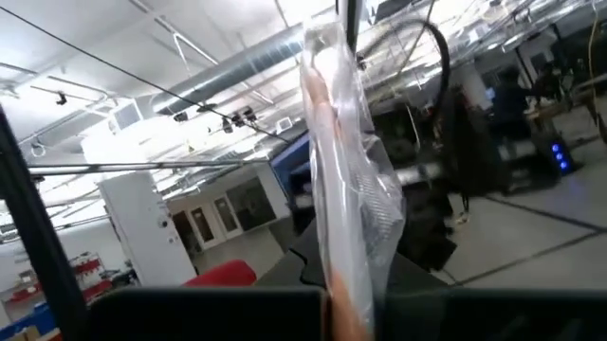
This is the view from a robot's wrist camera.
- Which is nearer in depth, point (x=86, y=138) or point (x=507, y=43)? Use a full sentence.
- Measured from the camera, the closer of point (x=86, y=138) and point (x=507, y=43) is point (x=86, y=138).
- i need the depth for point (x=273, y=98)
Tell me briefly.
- Looking through the camera, point (x=273, y=98) is about 489 centimetres away.
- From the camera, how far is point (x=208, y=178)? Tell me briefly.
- Point (x=208, y=178) sits 481 centimetres from the camera.
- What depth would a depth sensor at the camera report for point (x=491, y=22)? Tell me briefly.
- Point (x=491, y=22) lies at roughly 455 centimetres from the camera.
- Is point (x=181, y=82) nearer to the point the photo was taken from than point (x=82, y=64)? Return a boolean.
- False
